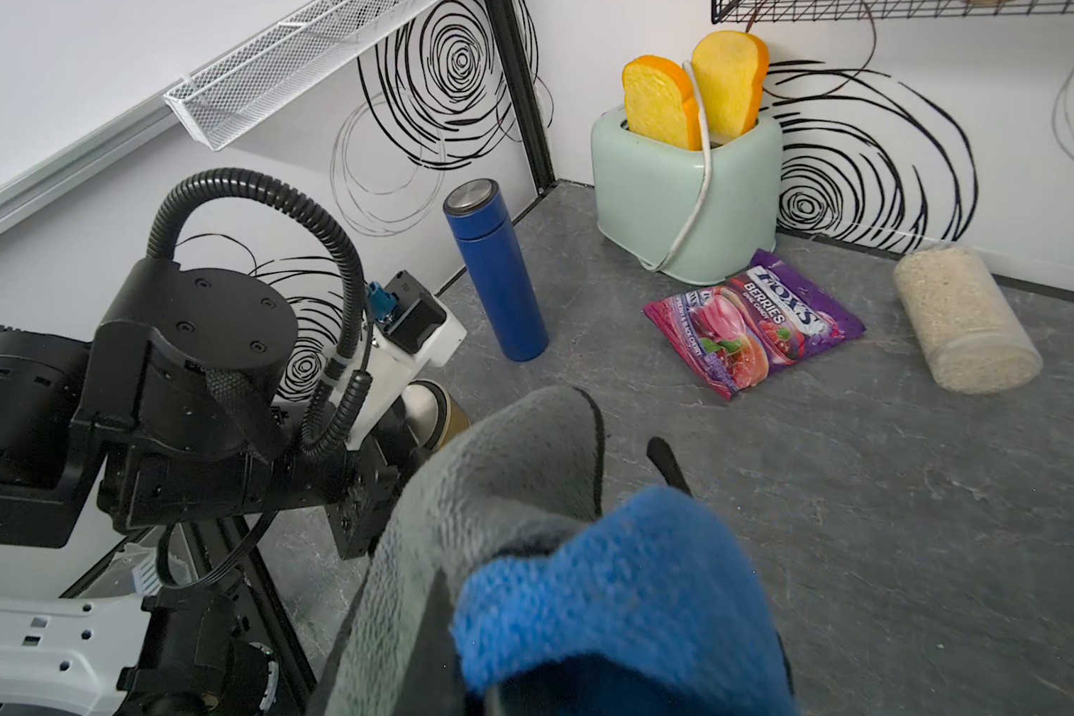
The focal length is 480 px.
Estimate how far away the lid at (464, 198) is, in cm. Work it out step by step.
Physical span ≈ 5.9 cm
Opposite edges: (444, 209), (496, 183)
Span in the image = √((496 − 444)² + (209 − 183)²) = 58 px
Distance = focal length × physical span / span in the image = 480 × 5.9 / 58 = 48.8 cm
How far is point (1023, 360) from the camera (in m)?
0.38
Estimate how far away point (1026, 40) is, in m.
0.39
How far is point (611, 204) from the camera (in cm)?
64.3
